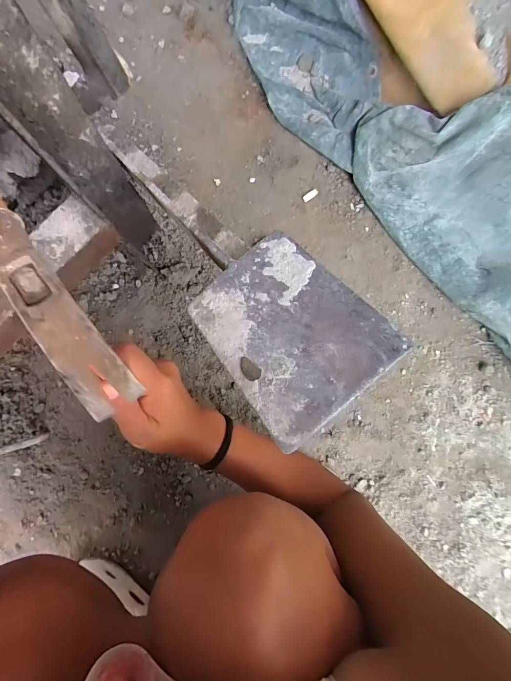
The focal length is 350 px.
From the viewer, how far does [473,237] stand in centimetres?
62.6

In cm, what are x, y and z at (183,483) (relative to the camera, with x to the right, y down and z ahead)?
(-12.1, 23.9, 59.1)

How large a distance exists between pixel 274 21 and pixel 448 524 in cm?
92.9

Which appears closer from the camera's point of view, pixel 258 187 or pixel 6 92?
pixel 6 92

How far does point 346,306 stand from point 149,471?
1.532 ft

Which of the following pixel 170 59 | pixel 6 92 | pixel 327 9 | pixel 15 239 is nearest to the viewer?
pixel 15 239

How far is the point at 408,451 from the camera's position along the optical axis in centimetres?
59.8

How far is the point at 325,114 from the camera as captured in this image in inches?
25.50

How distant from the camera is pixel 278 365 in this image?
0.289m

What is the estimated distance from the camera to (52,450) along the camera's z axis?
58.5 centimetres

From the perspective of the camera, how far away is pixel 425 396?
60.5cm

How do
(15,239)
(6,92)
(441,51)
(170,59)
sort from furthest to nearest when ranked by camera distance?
(170,59) > (441,51) > (6,92) > (15,239)

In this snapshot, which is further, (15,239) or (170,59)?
(170,59)

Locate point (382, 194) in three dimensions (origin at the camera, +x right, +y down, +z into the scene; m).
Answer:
(0.226, -0.261, 0.629)

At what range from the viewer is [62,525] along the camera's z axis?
0.586m

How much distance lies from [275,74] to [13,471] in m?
0.839

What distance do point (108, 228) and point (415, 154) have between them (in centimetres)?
51.3

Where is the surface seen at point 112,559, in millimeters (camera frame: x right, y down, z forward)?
(-234, 357, 574)

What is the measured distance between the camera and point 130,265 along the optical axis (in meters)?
0.615

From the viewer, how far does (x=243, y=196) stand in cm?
64.8

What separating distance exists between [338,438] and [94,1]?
93.1 centimetres

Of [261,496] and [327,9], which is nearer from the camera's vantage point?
[261,496]

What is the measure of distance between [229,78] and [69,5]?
0.382 metres
